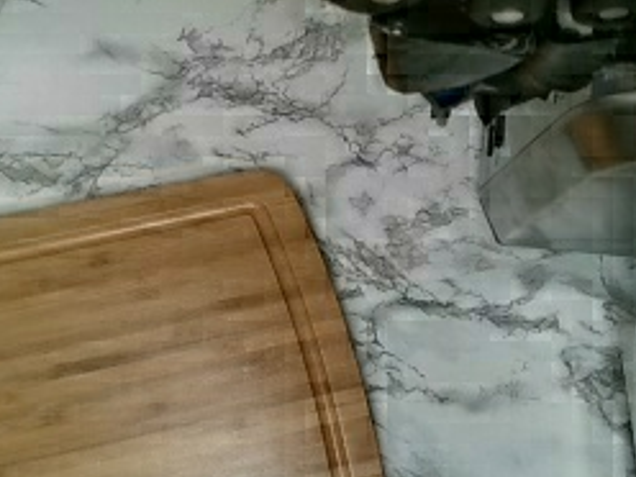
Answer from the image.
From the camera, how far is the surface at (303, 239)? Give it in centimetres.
About 41.1 cm
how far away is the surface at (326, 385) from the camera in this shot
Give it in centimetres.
About 40.0 cm
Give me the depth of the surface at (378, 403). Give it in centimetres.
About 41.4 cm
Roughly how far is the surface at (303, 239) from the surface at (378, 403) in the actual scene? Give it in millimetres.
About 95 mm
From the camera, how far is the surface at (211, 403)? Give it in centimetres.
About 39.6 cm
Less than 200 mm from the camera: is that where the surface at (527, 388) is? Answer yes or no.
No
